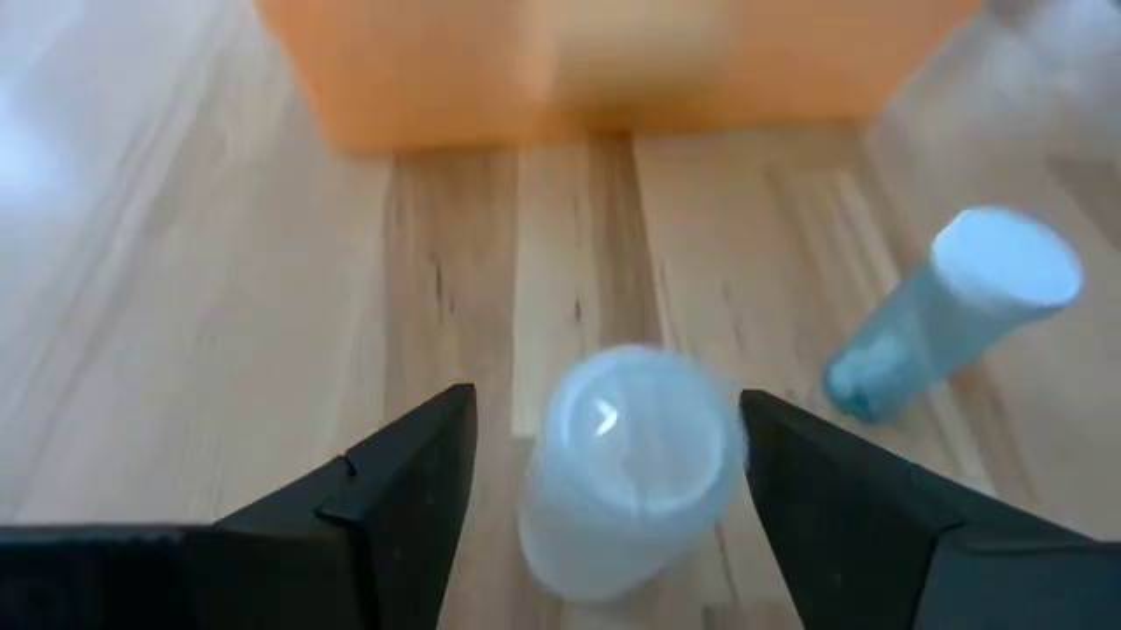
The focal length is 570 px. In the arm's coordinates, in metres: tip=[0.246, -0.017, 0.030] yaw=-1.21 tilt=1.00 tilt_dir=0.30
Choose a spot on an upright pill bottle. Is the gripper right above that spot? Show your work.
Upright pill bottle: pixel (626, 471)
Spot straight below the gripper: (617, 419)
Gap right in the image ≈ -0.003 m
Gap up in the image ≈ -0.019 m
Image right, in the arm's axes = (cos(yaw), sin(yaw)) = (cos(-1.21), sin(-1.21)) = (0.353, -0.936)
Image up, in the arm's axes = (-sin(yaw), cos(yaw)) = (0.936, 0.353)
Move = gap right * image right + gap up * image up = -0.003 * (0.353, -0.936) + (-0.019) * (0.936, 0.353) = (-0.019, -0.004) m
New position = tip + move = (0.246, -0.017) + (-0.019, -0.004) = (0.227, -0.021) m
Length of the move = sqrt((-0.019)^2 + (-0.004)^2) = 0.019 m
Lined up (within 0.02 m)? 0.019 < 0.02, so yes
